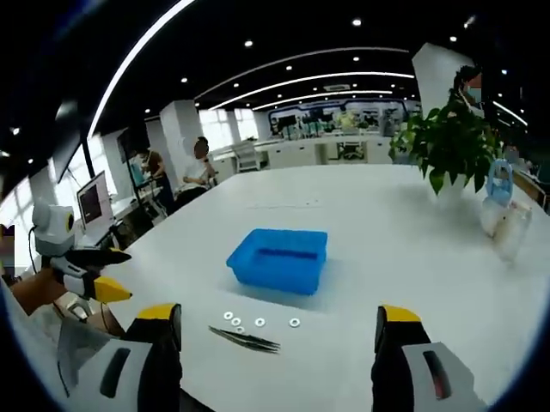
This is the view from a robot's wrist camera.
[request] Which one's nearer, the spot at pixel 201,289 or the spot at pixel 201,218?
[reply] spot at pixel 201,289
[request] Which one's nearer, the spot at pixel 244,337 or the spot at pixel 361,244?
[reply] spot at pixel 244,337
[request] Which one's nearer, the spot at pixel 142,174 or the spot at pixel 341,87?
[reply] spot at pixel 142,174
